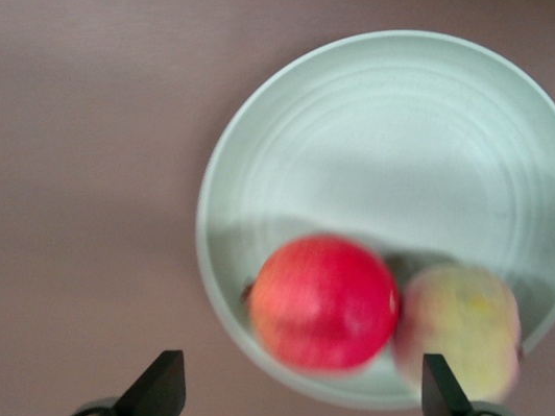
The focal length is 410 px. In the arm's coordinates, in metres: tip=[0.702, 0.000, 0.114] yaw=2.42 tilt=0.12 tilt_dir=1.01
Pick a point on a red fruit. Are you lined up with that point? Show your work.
Red fruit: at (322, 301)
Spot straight below the gripper: (309, 321)
Error right in the picture ≈ 0.006 m
Error up in the picture ≈ 0.010 m
Picture right, in the arm's axes = (cos(yaw), sin(yaw)) = (cos(2.42), sin(2.42)) = (-0.751, 0.661)
Picture up, in the arm's axes = (-sin(yaw), cos(yaw)) = (-0.661, -0.751)
Move = error right * picture right + error up * picture up = 0.006 * (-0.751, 0.661) + 0.010 * (-0.661, -0.751) = (-0.011, -0.004) m
Goal = tip + move = (0.702, 0.000) + (-0.011, -0.004) = (0.691, -0.004) m
Distance to move = sqrt((-0.011)^2 + (-0.004)^2) = 0.012 m
Lined up (within 0.02 m)? 0.012 < 0.02, so yes
